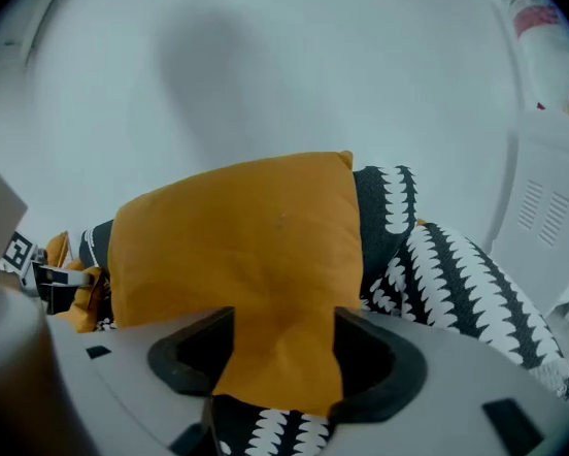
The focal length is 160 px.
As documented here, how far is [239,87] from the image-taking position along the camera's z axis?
23.8 cm

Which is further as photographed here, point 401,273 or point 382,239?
point 382,239

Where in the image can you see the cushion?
[246, 238]

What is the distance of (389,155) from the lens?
10.60 inches

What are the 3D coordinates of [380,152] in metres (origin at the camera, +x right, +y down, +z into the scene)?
(0.194, -0.153, 0.269)

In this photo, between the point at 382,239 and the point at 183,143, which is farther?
the point at 183,143

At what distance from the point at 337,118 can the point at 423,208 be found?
0.290m

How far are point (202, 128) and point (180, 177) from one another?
137 millimetres

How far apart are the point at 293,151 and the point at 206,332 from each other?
0.311 meters

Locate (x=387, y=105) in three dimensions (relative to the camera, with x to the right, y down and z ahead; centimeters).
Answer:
(19.6, -23.4, 22.3)

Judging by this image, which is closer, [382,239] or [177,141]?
[382,239]

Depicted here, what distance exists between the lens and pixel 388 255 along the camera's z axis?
25.4 centimetres

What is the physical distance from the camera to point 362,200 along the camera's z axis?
0.838 feet

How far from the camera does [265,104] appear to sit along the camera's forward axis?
25.3 cm

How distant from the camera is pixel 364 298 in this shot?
29.4 centimetres

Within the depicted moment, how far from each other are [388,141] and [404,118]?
6.2 centimetres

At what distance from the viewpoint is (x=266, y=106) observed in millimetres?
256

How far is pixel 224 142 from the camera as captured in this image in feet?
0.975
